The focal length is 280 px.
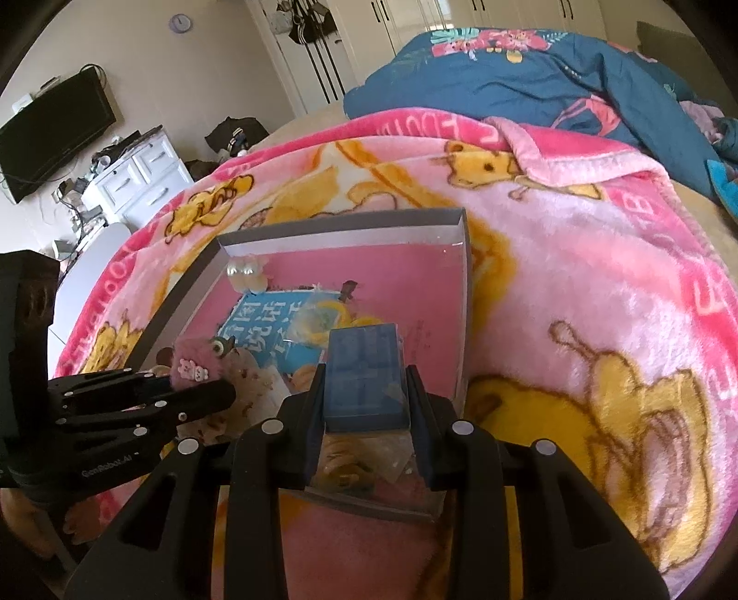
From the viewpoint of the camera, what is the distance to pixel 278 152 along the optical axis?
570mm

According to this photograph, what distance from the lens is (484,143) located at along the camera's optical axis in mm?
336

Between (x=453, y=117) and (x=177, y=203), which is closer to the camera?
(x=453, y=117)

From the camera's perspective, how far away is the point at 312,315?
0.21 meters

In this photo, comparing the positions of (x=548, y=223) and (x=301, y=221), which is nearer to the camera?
(x=548, y=223)

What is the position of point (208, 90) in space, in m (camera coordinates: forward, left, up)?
(1.572, 1.321, 1.771)

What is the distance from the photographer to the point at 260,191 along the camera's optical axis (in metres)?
0.48

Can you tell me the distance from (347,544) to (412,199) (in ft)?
1.10

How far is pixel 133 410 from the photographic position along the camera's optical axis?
95 mm

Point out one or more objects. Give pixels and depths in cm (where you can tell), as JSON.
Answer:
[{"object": "small translucent blue box", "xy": [365, 374], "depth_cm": 10.3}, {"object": "pink cartoon blanket", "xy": [577, 277], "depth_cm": 17.8}, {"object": "dark blue quilt", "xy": [531, 83]}]

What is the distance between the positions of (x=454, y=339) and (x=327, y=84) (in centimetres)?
341.4

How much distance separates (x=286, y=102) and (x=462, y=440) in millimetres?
3600

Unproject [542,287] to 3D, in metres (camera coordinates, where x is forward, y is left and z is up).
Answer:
(0.185, -0.133, 0.012)

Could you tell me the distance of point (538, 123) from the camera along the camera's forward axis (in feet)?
1.10

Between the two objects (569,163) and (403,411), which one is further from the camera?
(569,163)

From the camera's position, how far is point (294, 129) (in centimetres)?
95.2

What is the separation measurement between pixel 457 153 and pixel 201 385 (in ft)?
1.24

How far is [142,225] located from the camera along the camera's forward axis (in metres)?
1.05
